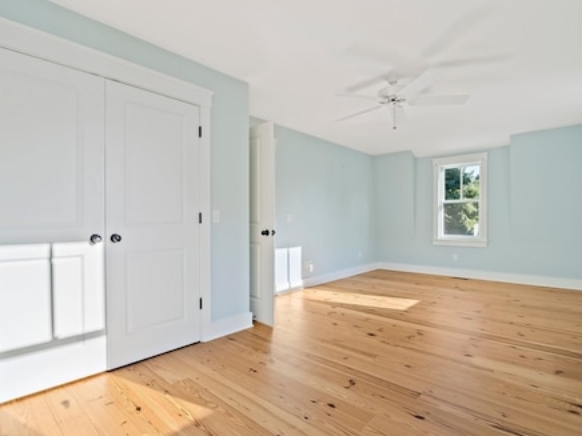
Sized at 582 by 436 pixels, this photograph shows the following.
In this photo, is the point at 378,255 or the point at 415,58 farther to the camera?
the point at 378,255

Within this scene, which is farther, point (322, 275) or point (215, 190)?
point (322, 275)

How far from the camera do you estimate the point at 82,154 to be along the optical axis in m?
2.11

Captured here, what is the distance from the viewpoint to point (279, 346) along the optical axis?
2.78 metres

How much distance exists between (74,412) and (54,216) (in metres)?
1.18

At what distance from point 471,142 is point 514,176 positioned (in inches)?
34.0

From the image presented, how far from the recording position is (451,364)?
2.50 metres

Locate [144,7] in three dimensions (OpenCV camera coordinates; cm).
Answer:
(-97, -138, 208)

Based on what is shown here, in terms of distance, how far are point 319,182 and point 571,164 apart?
12.2 feet

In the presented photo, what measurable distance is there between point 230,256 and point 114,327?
1.14m

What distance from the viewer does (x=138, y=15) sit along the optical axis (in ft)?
7.09

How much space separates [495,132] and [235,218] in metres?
4.49

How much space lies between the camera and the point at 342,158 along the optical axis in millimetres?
6120

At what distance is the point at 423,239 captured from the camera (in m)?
6.69

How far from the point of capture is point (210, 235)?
113 inches

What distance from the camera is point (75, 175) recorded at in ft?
6.82

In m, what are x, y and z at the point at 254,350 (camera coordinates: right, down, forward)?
(-0.32, 1.10, 2.66)

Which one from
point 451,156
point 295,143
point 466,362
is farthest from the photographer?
point 451,156

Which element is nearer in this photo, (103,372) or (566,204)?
(103,372)

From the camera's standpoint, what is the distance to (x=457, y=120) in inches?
182

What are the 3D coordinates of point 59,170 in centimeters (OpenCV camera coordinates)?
(-151, -31, 201)

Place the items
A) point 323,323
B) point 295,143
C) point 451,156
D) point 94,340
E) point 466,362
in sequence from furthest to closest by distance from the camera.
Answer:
1. point 451,156
2. point 295,143
3. point 323,323
4. point 466,362
5. point 94,340

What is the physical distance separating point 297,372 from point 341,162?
4.43 metres
